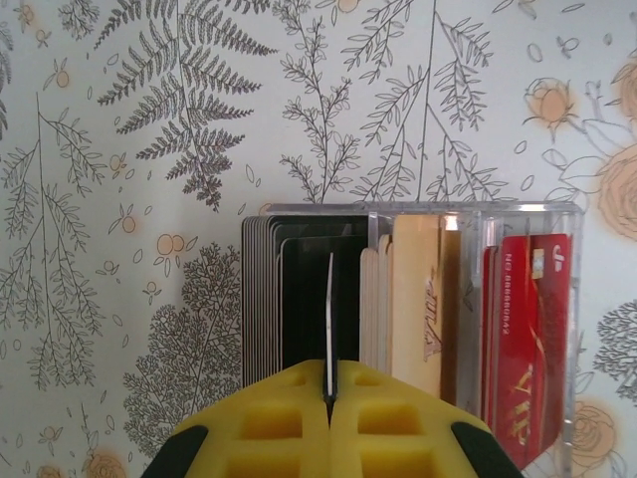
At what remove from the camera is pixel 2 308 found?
230 mm

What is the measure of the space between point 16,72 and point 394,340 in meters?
0.253

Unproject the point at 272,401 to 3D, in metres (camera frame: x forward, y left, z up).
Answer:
(0.071, 0.009, -0.030)

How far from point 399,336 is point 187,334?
133mm

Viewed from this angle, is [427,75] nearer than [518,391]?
No

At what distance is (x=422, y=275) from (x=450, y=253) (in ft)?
0.052

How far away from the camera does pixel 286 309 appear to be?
0.373 feet

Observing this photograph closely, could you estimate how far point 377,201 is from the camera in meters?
0.178

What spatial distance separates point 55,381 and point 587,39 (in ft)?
1.056

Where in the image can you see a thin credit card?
(329, 319)

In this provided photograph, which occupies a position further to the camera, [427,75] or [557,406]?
[427,75]

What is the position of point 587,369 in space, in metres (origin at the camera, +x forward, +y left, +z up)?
(0.167, -0.116, -0.057)

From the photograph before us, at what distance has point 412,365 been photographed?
4.71 inches

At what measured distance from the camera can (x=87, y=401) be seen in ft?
0.728

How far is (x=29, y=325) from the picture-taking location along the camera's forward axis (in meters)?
0.227

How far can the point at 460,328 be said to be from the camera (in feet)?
0.437

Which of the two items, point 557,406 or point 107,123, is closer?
point 557,406

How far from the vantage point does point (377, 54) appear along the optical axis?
0.579 ft

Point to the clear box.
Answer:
[418, 214]
